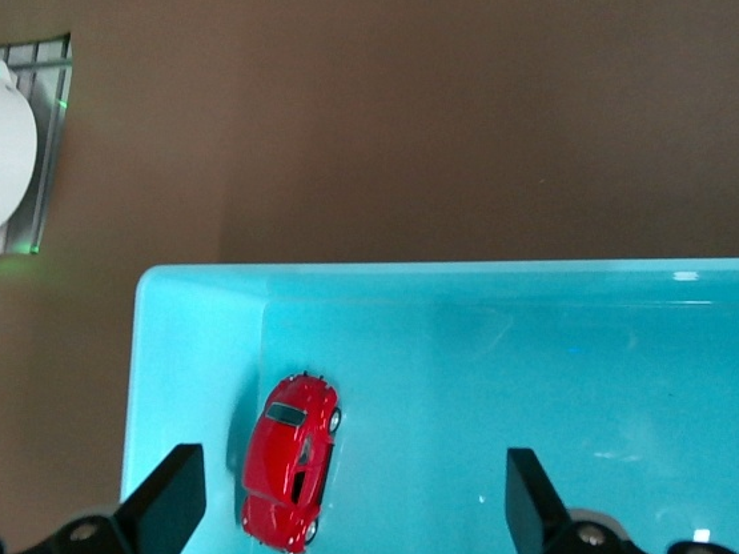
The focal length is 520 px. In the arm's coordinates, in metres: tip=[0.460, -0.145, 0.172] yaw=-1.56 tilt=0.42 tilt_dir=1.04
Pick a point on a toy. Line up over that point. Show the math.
Toy: pixel (288, 458)
Spot straight below the gripper: (468, 391)
Offset right in the image ~ -0.098 m
Offset up in the image ~ -0.036 m
Image right, in the arm's axes = (cos(yaw), sin(yaw)) = (cos(-1.56), sin(-1.56)) = (0.011, -1.000)
Image up, in the arm's axes = (-sin(yaw), cos(yaw)) = (1.000, 0.011)
Move = offset right * image right + offset up * image up = -0.098 * (0.011, -1.000) + (-0.036) * (1.000, 0.011) = (-0.037, 0.098) m
New position = tip + move = (0.460, -0.145) + (-0.037, 0.098) = (0.423, -0.047) m
Length of the move = sqrt((-0.037)**2 + 0.098**2) = 0.105 m
Lined up to begin with (within 0.02 m)? 0.105 >= 0.02, so no
